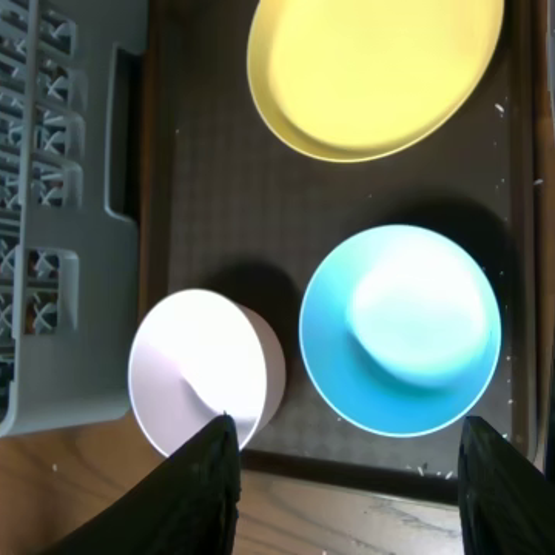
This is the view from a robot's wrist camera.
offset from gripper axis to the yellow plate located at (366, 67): Right: 1 cm and up: 6 cm.
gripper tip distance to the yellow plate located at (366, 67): 32 cm.
